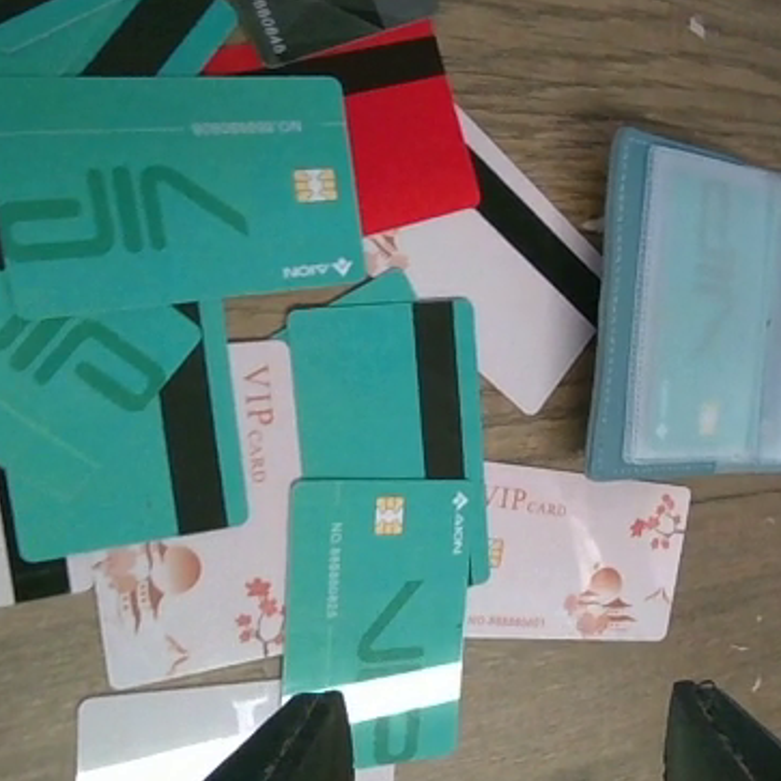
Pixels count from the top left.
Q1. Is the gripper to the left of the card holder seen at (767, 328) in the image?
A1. yes

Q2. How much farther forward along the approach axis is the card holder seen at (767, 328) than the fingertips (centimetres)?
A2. Moving straight along its axis, the tool tip reaches the level of the card holder seen at (767, 328) after 19.8 cm.

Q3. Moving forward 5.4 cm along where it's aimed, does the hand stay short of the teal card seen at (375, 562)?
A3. yes

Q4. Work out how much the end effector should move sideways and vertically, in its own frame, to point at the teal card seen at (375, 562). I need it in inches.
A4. In the end effector's frame, pointing the fingers straight at the teal card seen at (375, 562) calls for a shift of 1.5 in to the left and 2.5 in down.

